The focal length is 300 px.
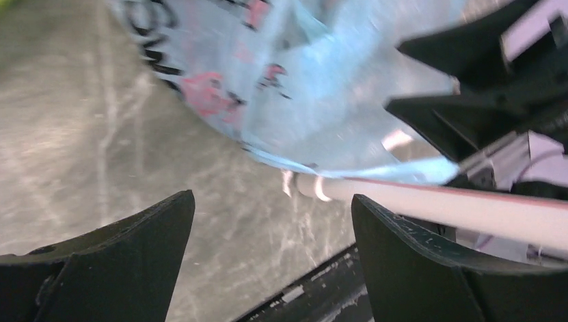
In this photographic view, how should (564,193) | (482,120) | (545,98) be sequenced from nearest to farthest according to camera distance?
1. (545,98)
2. (482,120)
3. (564,193)

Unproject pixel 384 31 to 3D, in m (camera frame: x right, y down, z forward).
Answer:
(0.104, -0.135, 0.306)

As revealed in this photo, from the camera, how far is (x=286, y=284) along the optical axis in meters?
0.355

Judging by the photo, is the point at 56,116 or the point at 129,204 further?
the point at 129,204

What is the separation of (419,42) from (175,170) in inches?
10.63

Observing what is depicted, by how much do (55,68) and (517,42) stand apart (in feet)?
1.271

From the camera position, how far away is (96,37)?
0.793 feet

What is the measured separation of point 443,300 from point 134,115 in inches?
10.52

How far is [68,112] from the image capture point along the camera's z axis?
23.5 cm

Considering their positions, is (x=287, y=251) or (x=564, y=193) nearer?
(x=287, y=251)

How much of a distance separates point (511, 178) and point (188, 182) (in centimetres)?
70.9

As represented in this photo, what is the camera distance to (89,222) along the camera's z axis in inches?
9.69

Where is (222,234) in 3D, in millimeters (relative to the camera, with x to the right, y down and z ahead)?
(-65, 77, 309)

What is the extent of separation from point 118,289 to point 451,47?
1.070ft

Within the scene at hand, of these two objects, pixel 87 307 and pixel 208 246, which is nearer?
pixel 87 307

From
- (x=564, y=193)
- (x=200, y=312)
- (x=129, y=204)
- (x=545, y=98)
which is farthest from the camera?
(x=564, y=193)

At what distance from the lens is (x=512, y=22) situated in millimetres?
254

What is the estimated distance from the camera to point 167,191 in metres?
0.278

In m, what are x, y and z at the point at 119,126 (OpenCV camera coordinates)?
(-0.142, -0.030, 0.254)

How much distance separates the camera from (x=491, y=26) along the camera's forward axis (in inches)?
10.27

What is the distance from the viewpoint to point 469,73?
298 mm

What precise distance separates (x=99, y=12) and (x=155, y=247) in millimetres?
231

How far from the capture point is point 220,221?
0.307 m
